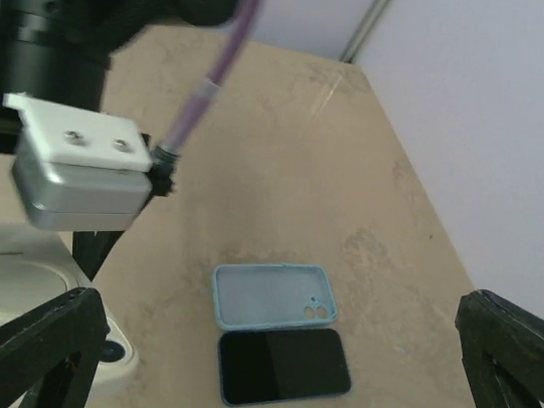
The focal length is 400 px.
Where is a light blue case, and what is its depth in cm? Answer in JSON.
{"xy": [281, 295], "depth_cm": 47.6}
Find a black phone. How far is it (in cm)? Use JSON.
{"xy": [272, 366], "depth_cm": 41.4}
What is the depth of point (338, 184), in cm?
64.3
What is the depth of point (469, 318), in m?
0.09
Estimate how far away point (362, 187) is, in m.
0.66
